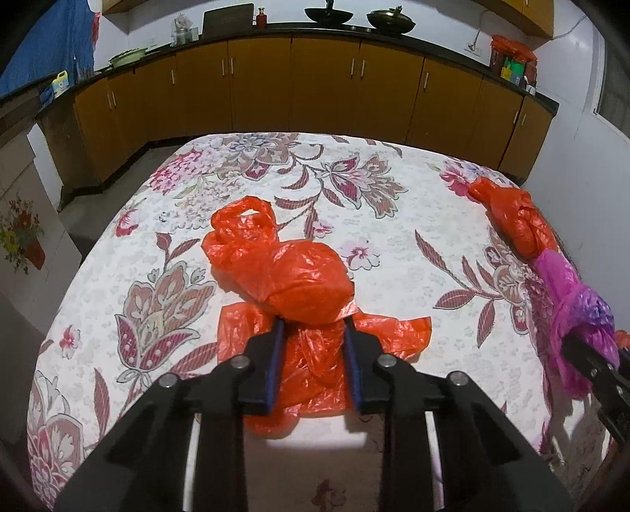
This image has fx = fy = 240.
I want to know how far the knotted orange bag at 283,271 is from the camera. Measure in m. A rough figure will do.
It's roughly 0.10 metres from the lens.

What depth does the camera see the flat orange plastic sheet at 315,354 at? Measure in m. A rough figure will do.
That's 0.10 metres.

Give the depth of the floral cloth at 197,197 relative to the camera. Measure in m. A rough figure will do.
Estimated at 0.21 metres.

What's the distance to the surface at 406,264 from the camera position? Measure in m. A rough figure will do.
0.17 metres.

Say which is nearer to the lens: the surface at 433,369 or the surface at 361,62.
The surface at 433,369, it seems.

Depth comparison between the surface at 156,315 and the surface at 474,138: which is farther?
The surface at 474,138 is farther.

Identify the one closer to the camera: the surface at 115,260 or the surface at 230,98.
The surface at 115,260 is closer to the camera.

